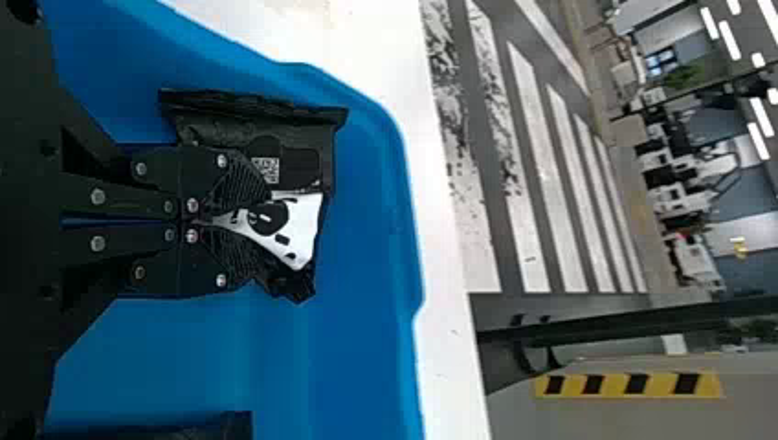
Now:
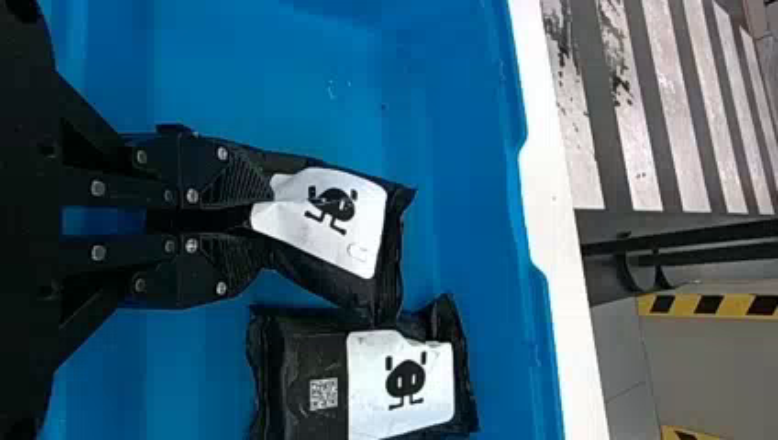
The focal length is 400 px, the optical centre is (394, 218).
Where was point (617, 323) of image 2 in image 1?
[516, 407]
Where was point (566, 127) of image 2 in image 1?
[464, 214]
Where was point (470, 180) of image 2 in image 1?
[354, 347]
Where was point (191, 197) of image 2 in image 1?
moved
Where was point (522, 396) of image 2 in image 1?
out of view
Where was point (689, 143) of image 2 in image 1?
[566, 230]
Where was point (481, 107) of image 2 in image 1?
[369, 258]
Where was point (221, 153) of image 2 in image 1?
moved
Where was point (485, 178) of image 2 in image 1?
[371, 348]
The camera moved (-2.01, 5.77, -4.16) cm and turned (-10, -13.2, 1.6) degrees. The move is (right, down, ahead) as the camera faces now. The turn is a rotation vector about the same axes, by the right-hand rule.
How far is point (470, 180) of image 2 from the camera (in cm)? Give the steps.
In image 1: (354, 347)
Lens distortion: small
Without the rotation = (354, 347) rotated by (10, 13.2, -1.6) degrees = (449, 273)
Shift in y = 273 - 180 = 93 px
Pixels from centre = 273 - 218 = 55 px
Depth = (focal length * move down - pixels from centre * move ahead) / shift = (400 * 5.77 - 55 * (-4.16)) / 93 = (2308 - (-228.8)) / 93 = 2536.8 / 93 = 27.3 cm
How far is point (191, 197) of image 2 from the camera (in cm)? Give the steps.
In image 1: it moved, so can't triangulate
Estimated depth ~ 13.5 cm
